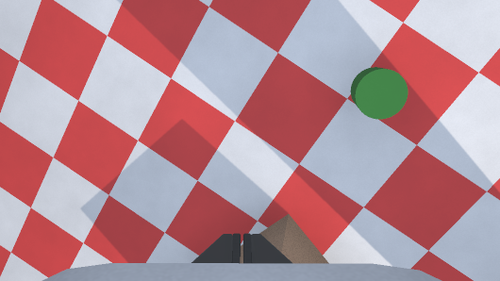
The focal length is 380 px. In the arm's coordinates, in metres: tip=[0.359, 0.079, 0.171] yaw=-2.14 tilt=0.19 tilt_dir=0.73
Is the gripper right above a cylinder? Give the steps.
Cylinder: at (380, 93)
Spot straight below the gripper: (285, 132)
Error right in the image ≈ 0.056 m
Error up in the image ≈ 0.032 m
Image right, in the arm's axes = (cos(yaw), sin(yaw)) = (cos(-2.14), sin(-2.14)) = (-0.539, -0.842)
Image up, in the arm's axes = (-sin(yaw), cos(yaw)) = (0.842, -0.539)
Move = error right * image right + error up * image up = 0.056 * (-0.539, -0.842) + 0.032 * (0.842, -0.539) = (-0.003, -0.064) m
Goal = tip + move = (0.359, 0.079) + (-0.003, -0.064) = (0.356, 0.015) m
Length of the move = sqrt((-0.003)^2 + (-0.064)^2) = 0.064 m
Lined up (within 0.02 m)? 0.064 >= 0.02, so no
